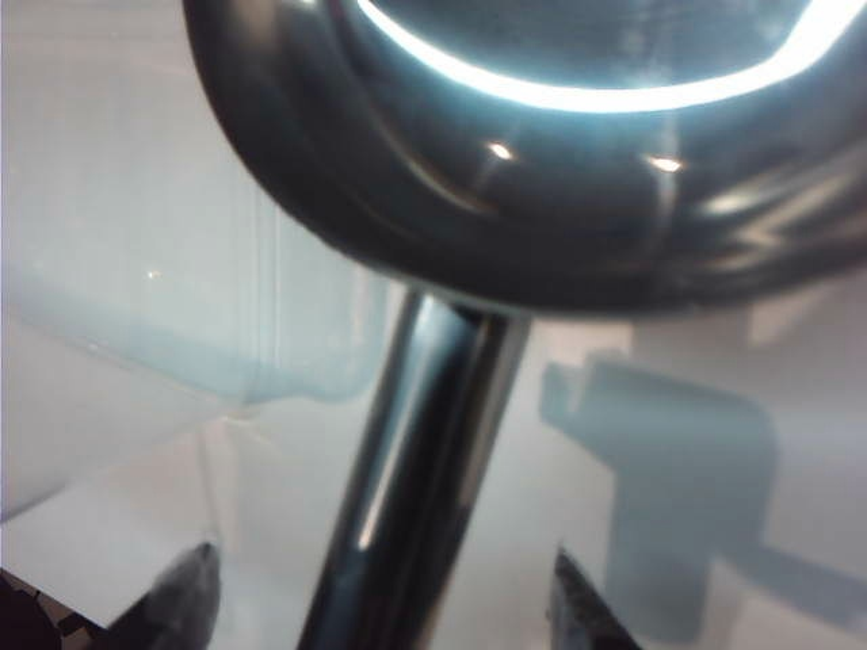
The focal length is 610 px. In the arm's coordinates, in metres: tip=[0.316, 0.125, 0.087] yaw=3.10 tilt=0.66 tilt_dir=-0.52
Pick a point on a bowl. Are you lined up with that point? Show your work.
Bowl: at (542, 163)
Where the gripper would land if it went straight down: (541, 440)
Error right in the picture ≈ -0.001 m
Error up in the picture ≈ 0.060 m
Picture right, in the arm's axes = (cos(yaw), sin(yaw)) = (cos(3.10), sin(3.10)) = (-0.999, 0.042)
Picture up, in the arm's axes = (-sin(yaw), cos(yaw)) = (-0.042, -0.999)
Move = error right · picture right + error up · picture up = -0.001 · (-0.999, 0.042) + 0.060 · (-0.042, -0.999) = (-0.002, -0.060) m
Target = tip + move = (0.316, 0.125) + (-0.002, -0.060) = (0.314, 0.065) m
Length of the move = √((-0.002)² + (-0.060)²) = 0.060 m
Lined up (within 0.02 m)? 0.060 ≥ 0.02, so no
